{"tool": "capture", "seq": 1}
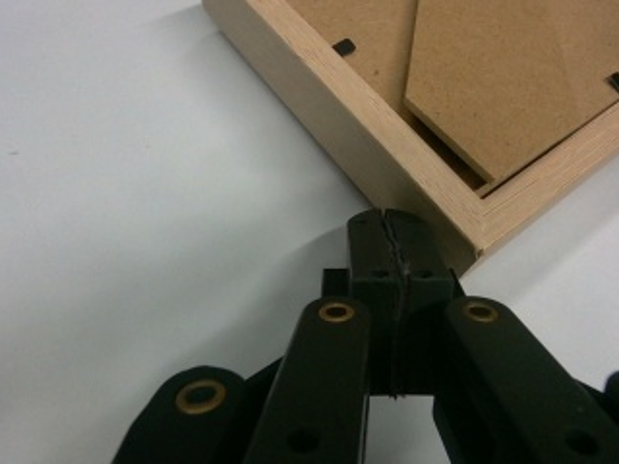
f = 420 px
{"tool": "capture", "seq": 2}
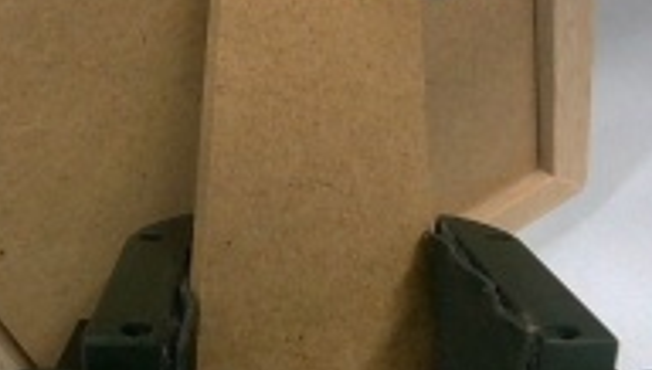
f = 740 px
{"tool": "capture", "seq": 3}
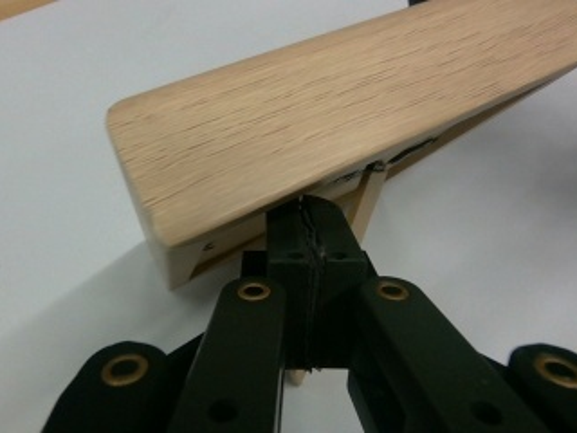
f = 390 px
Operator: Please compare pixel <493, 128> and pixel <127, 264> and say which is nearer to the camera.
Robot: pixel <127, 264>
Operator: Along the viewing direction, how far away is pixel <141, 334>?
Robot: 6.3 in
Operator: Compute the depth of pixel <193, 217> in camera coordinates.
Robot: 3.2 in
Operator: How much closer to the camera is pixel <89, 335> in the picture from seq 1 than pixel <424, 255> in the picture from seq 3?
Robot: 3.4 in
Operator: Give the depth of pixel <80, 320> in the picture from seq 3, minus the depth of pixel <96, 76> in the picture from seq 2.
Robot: 2.3 in
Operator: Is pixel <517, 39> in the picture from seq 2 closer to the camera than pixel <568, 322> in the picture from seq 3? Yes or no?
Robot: yes
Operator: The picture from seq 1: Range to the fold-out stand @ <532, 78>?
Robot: 3.8 in
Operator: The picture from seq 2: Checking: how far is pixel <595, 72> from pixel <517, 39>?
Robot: 1.9 in
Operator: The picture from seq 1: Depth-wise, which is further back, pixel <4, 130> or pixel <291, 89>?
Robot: pixel <4, 130>
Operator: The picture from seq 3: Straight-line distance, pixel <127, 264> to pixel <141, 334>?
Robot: 1.4 in
